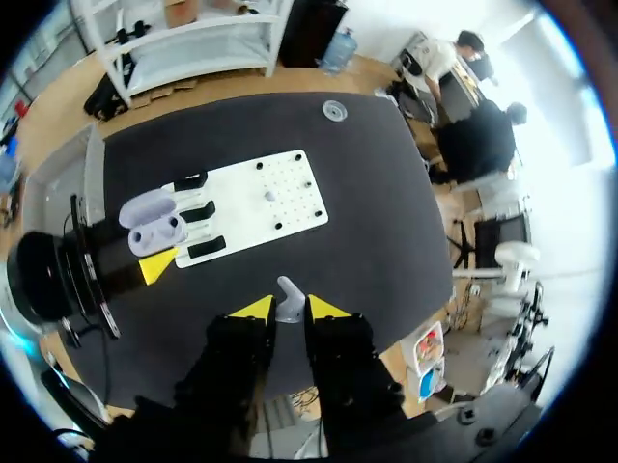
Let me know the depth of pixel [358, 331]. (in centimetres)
7.7 cm
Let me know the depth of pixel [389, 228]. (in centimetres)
43.8 cm
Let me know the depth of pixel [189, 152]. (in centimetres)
35.1 cm
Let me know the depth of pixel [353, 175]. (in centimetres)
43.3 cm
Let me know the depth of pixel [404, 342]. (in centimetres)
108.3 cm
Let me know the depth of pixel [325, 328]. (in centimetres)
8.1 cm
